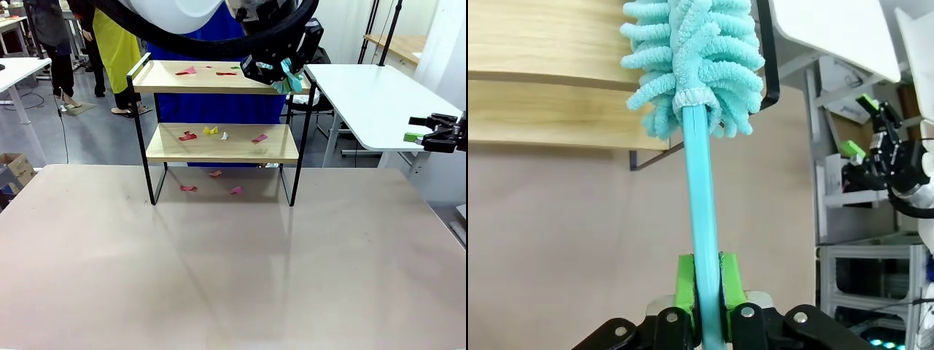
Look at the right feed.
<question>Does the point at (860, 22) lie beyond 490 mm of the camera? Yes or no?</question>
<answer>Yes.</answer>
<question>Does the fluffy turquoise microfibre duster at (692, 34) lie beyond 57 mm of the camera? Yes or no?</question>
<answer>Yes.</answer>
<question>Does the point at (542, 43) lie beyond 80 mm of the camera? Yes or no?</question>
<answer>Yes.</answer>
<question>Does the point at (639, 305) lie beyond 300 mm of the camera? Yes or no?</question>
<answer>Yes.</answer>
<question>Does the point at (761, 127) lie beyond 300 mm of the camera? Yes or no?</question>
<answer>Yes.</answer>
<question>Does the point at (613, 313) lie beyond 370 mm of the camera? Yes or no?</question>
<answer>Yes.</answer>
